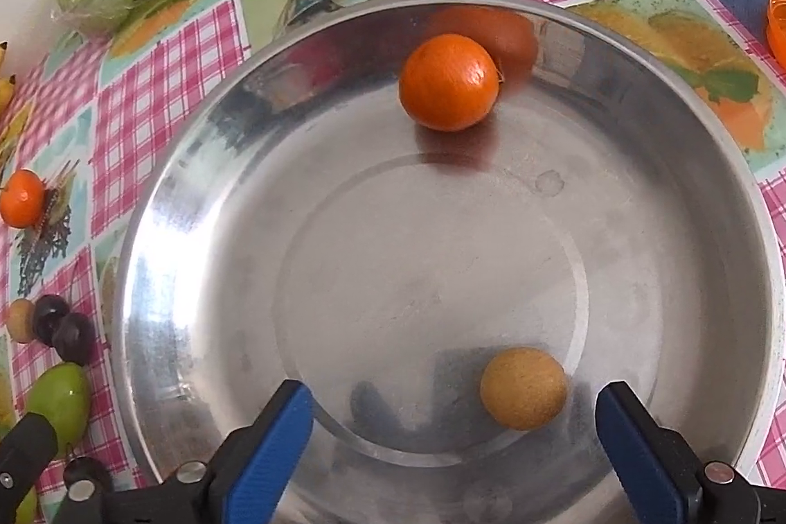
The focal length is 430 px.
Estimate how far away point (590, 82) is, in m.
0.144
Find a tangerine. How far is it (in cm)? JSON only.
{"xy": [451, 81], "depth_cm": 13.3}
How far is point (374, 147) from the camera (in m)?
0.165
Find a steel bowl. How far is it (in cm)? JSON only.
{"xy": [179, 168], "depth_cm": 14.3}
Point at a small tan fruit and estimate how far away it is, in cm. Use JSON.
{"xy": [523, 389], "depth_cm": 11.7}
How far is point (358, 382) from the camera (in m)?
0.143
